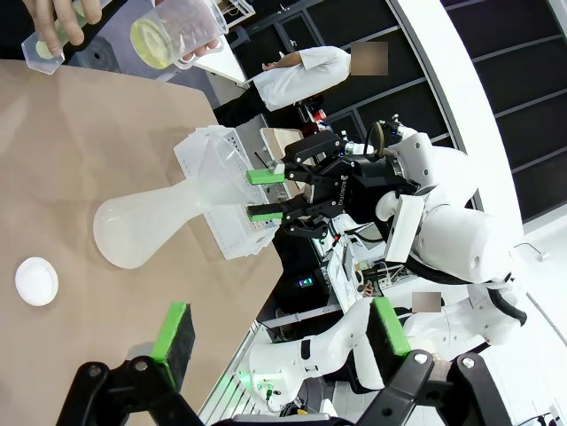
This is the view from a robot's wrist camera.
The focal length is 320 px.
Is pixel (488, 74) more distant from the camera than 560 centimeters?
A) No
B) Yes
A
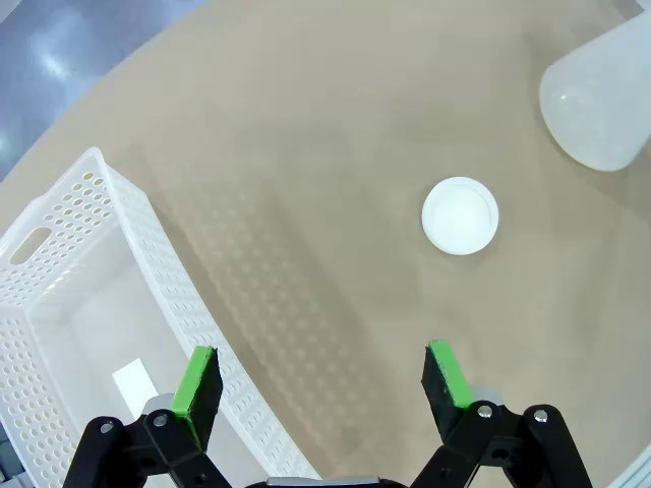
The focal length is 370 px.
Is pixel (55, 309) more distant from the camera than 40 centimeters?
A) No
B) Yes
A
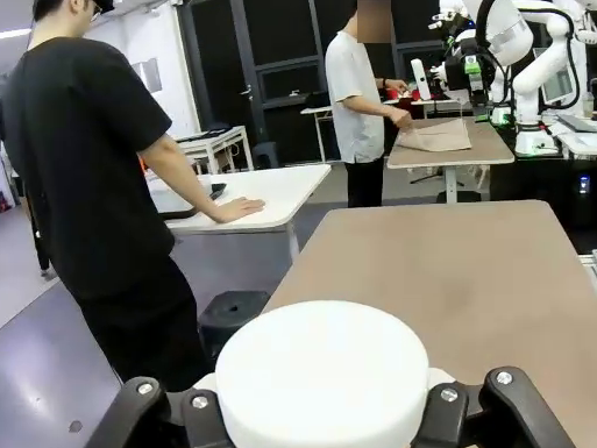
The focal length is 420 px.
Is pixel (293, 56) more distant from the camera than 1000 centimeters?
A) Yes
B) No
B
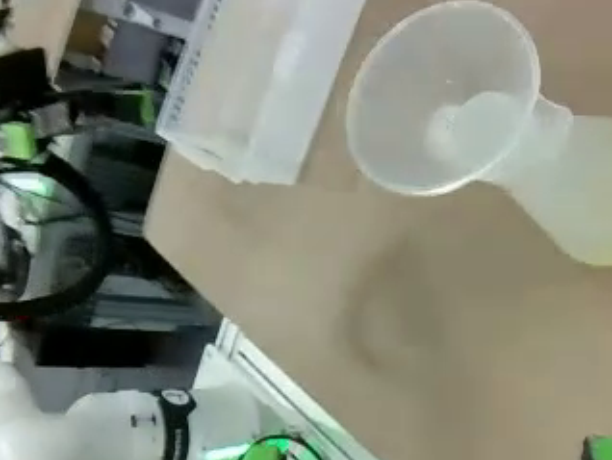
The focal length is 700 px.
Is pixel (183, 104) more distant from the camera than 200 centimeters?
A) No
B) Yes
A
